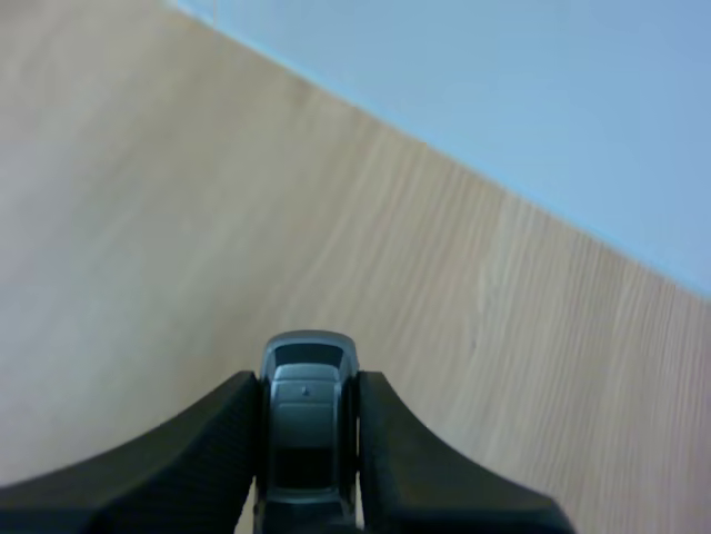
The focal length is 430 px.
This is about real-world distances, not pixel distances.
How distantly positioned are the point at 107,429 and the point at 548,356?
20.2cm

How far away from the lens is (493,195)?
24.5cm

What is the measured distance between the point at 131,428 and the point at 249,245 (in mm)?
90

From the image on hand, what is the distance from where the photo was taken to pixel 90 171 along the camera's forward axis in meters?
0.20

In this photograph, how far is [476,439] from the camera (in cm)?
19.6

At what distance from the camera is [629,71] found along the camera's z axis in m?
0.21

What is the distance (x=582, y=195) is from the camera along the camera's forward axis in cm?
23.9

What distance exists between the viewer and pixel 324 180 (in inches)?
8.77

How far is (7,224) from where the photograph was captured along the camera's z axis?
180 mm

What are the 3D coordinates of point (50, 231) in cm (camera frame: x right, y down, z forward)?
(-13.2, -1.7, 18.3)

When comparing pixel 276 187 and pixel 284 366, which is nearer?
pixel 284 366

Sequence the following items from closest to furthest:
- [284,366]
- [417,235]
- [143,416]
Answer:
1. [284,366]
2. [143,416]
3. [417,235]

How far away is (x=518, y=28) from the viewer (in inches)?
8.40

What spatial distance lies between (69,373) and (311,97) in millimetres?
177

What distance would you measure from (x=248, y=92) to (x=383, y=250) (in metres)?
0.11

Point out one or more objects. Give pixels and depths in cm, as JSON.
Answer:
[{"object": "small grey car", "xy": [307, 406], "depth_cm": 10.5}]

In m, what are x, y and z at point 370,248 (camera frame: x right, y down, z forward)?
(0.006, -0.011, 0.216)

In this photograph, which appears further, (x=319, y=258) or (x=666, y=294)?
(x=666, y=294)
